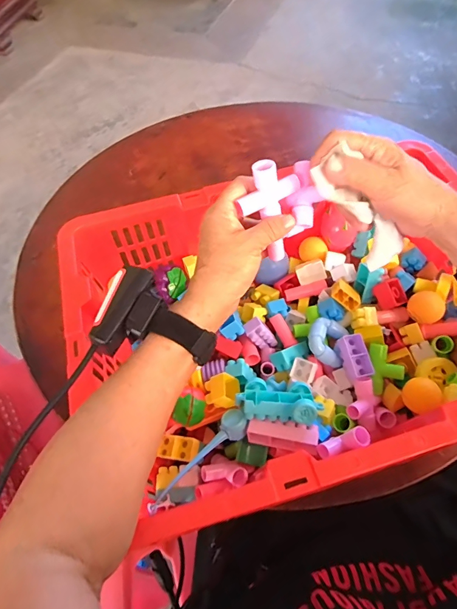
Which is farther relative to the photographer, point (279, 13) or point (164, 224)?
point (279, 13)

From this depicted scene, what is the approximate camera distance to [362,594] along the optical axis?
10.88 inches

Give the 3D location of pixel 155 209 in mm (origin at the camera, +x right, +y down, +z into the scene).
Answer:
(-88, -115, 471)

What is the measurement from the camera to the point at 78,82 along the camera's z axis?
1855 mm

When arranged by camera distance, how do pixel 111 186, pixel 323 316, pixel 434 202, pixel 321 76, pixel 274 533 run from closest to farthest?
pixel 434 202
pixel 274 533
pixel 323 316
pixel 111 186
pixel 321 76

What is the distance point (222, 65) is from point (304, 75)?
1.281ft

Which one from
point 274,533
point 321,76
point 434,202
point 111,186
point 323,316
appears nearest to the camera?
point 434,202

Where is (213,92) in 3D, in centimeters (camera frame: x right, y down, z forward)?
(-7.2, -98.9, 181.6)

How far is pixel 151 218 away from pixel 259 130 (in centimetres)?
44.2

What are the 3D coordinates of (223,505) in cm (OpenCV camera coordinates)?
(-0.3, 15.2, 29.4)

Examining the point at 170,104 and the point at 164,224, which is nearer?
the point at 164,224

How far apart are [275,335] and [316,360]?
0.060 m

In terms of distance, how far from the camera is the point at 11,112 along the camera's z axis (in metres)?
1.739

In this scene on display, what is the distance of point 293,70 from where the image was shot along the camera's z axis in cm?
182.4

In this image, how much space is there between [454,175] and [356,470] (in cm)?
37.0

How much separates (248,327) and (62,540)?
11.13 inches

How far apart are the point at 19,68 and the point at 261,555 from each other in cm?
237.6

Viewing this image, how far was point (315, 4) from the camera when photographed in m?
2.157

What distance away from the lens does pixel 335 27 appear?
81.35 inches

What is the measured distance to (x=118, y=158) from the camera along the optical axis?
0.759 metres

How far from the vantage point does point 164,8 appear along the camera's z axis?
2.082 metres

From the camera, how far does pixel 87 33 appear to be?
218.4cm
